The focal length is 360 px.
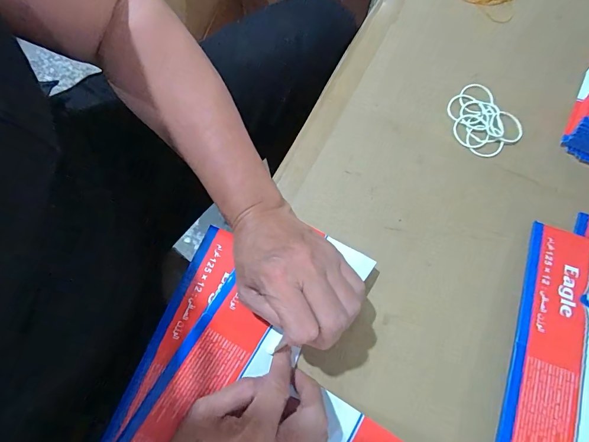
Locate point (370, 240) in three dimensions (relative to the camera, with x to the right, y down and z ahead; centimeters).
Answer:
(7.0, 1.8, 33.5)

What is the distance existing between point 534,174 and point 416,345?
8.08 inches

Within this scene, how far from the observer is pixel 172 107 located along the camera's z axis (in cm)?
29.0

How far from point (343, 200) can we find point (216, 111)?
14.1cm

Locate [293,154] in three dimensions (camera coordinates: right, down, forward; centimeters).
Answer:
(-0.1, -6.6, 35.9)

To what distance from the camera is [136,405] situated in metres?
0.280

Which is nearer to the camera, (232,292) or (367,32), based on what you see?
(232,292)

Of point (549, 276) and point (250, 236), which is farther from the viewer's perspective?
point (549, 276)

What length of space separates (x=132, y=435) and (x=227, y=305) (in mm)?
116

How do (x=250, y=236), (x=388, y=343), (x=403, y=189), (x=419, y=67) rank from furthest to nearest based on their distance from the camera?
(x=419, y=67) > (x=403, y=189) > (x=388, y=343) > (x=250, y=236)

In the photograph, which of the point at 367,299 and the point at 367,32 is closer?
the point at 367,299

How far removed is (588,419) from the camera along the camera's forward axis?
27.7 cm

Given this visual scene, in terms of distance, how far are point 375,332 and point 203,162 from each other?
204 millimetres

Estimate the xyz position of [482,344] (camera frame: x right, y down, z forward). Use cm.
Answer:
(15.7, 10.3, 30.2)

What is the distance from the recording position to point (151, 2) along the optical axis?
0.928ft

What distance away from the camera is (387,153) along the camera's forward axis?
361 millimetres

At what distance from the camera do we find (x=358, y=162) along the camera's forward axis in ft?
1.178

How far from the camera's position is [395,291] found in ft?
1.054

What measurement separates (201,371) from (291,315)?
0.358ft

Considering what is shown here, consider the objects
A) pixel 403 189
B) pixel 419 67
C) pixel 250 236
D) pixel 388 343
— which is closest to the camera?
pixel 250 236

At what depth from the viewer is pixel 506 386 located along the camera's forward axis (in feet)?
0.950

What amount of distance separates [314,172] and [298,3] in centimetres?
19.9

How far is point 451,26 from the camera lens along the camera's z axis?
40.5 centimetres
